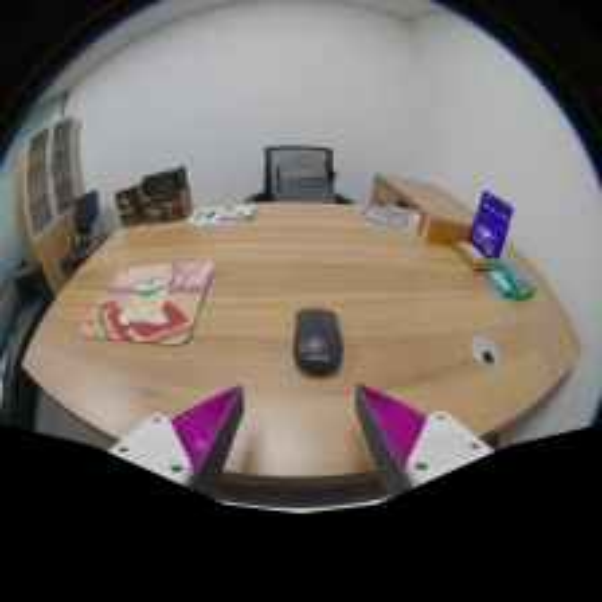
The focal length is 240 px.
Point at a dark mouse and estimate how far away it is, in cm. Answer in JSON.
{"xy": [318, 342], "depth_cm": 27.1}
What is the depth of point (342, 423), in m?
0.23
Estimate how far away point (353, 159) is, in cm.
156.7
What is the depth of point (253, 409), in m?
0.24
